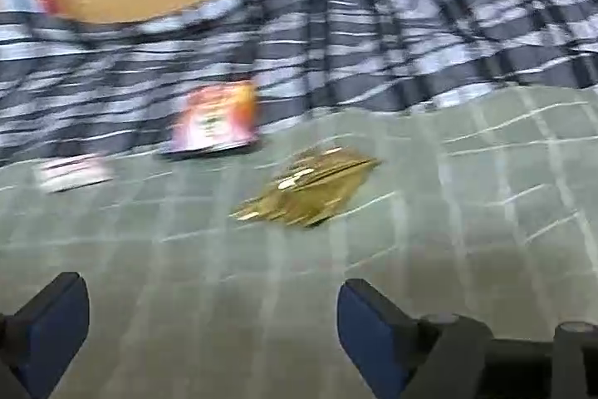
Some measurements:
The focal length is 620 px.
Prompt: Listing them right to left as the camera sees them, which should I name first, the small white-pink wrapper at pixel x=71, y=173 or the colourful snack packet at pixel x=216, y=120?
Response: The colourful snack packet

Prompt: Which one, the colourful snack packet at pixel x=216, y=120 or the small white-pink wrapper at pixel x=71, y=173, is not the leftmost of the two?
Response: The colourful snack packet

